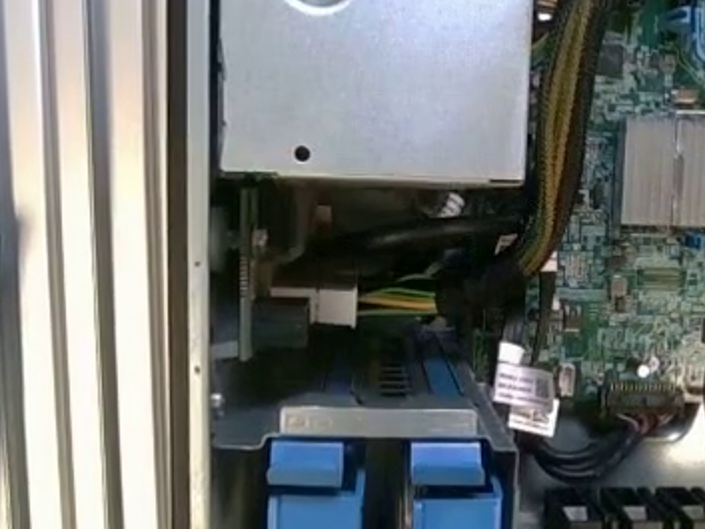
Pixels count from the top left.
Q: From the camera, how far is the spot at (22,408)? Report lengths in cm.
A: 33.8 cm from the camera.
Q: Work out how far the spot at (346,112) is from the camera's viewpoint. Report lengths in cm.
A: Roughly 15.9 cm.
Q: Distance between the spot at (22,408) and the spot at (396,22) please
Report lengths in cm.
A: About 25.6 cm, straight-line.
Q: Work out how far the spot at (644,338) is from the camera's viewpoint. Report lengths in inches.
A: The depth is 12.0 in.
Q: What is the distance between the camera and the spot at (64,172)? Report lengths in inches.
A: The depth is 12.9 in.
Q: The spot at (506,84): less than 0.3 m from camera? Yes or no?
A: Yes
